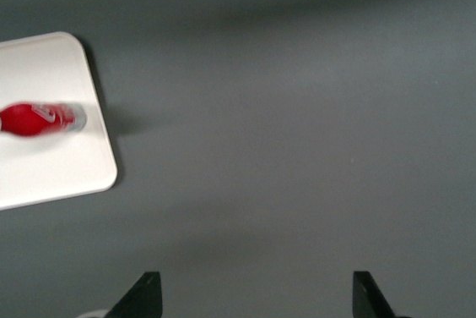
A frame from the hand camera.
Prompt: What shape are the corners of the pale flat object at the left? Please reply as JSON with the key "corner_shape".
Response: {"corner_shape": "rounded"}

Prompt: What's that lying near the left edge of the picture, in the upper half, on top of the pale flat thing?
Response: A small red bottle

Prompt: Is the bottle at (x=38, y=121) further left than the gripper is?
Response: Yes.

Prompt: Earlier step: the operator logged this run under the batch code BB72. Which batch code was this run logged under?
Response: BB72

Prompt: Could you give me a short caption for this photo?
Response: A robot gripper's view of a mostly bare grey surface, with some items along the left side.

